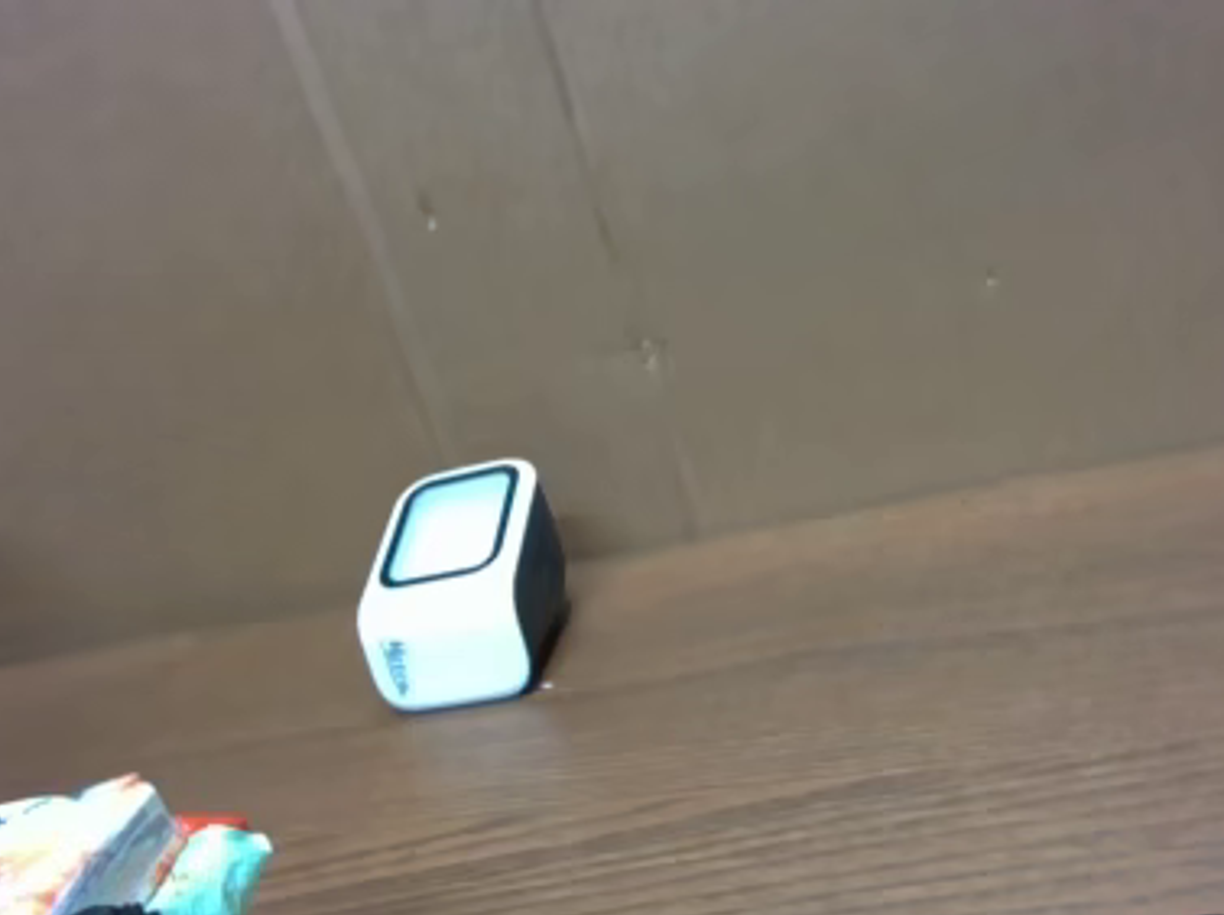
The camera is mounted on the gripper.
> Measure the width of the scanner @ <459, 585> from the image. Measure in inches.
About 5 inches.
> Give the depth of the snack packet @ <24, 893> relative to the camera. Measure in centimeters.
About 24 centimeters.
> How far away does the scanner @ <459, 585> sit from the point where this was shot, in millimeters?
About 531 millimeters.
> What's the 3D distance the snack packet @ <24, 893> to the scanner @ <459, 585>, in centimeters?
About 30 centimeters.
